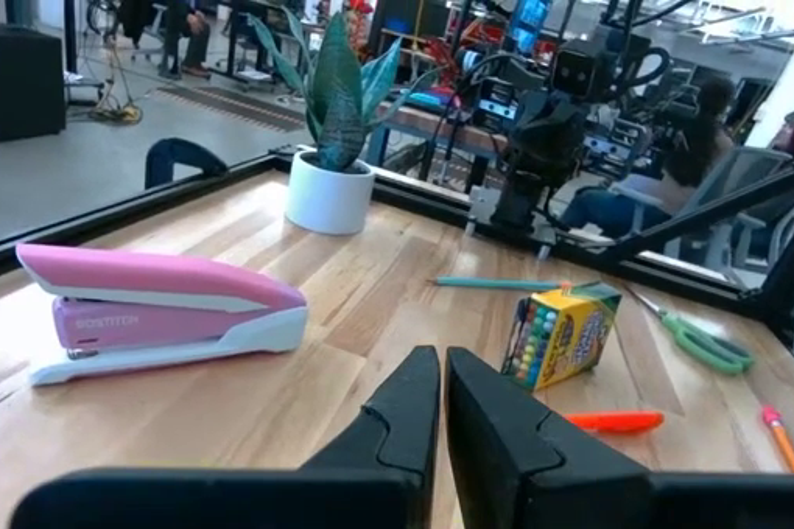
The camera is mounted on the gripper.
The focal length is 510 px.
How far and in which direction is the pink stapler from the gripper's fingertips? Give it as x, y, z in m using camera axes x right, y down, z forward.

(-0.165, -0.003, 0.201)

